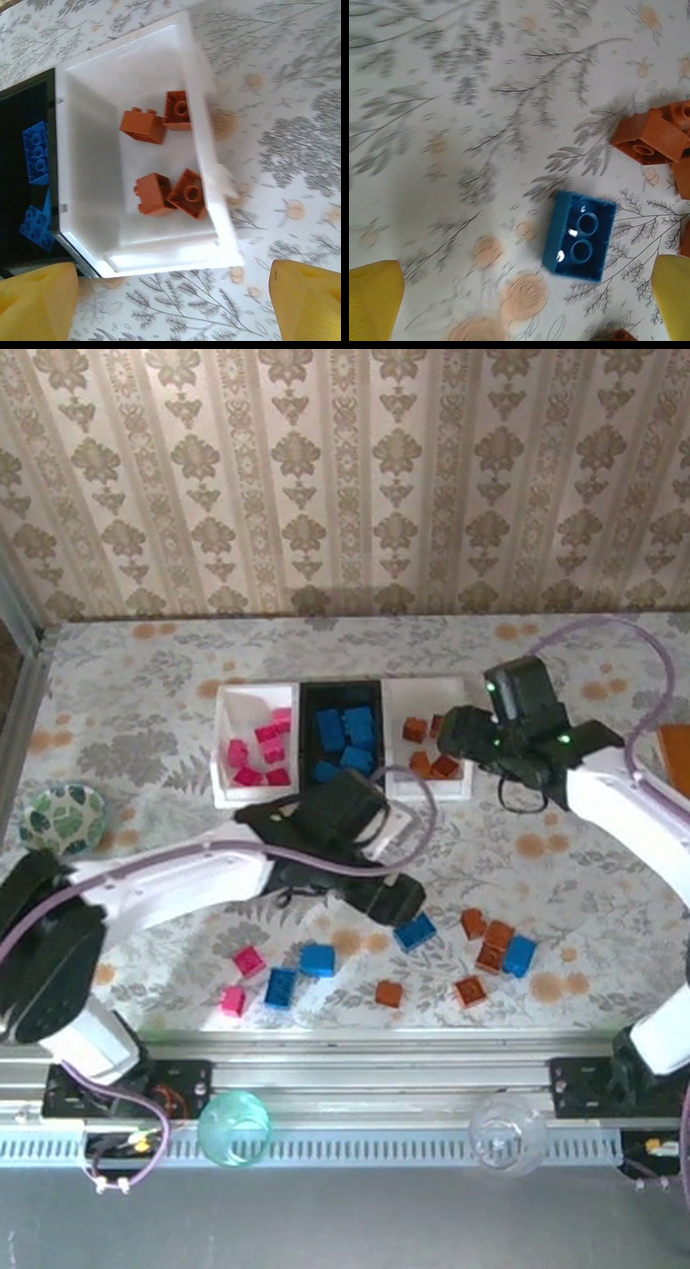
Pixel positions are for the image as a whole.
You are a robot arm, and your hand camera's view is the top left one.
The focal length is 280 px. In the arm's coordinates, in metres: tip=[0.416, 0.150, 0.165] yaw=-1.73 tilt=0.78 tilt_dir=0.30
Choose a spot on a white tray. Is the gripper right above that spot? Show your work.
White tray: at (211, 149)
Spot straight below the gripper: (236, 256)
Offset right in the image ≈ -0.003 m
Offset up in the image ≈ 0.065 m
Image right, in the arm's axes = (cos(yaw), sin(yaw)) = (cos(-1.73), sin(-1.73)) = (-0.159, -0.987)
Image up, in the arm's axes = (-sin(yaw), cos(yaw)) = (0.987, -0.159)
Move = offset right × image right + offset up × image up = -0.003 × (-0.159, -0.987) + 0.065 × (0.987, -0.159) = (0.065, -0.007) m
Goal = tip + move = (0.416, 0.150) + (0.065, -0.007) = (0.481, 0.143) m
Distance to move = √(0.065² + (-0.007)²) = 0.065 m
Lined up (within 0.02 m)? 0.065 ≥ 0.02, so no
